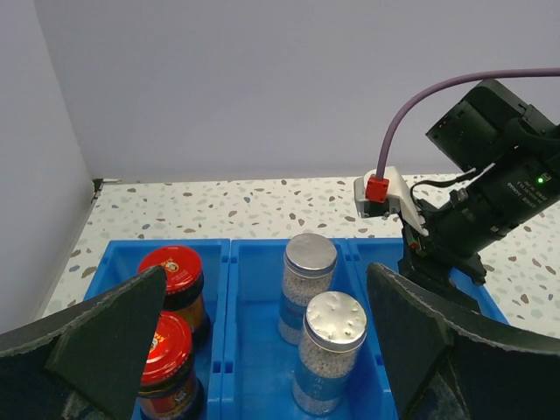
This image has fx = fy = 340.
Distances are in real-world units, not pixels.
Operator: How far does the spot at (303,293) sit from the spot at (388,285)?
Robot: That's roughly 0.273 m.
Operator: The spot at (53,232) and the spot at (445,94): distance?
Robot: I'd say 0.804 m.
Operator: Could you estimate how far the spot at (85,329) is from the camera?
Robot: Approximately 0.086 m.
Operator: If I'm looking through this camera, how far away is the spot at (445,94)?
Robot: I'd estimate 0.721 m.
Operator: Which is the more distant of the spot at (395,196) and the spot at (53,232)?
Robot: The spot at (53,232), I'd say.
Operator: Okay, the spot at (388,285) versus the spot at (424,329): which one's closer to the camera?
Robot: The spot at (424,329), I think.
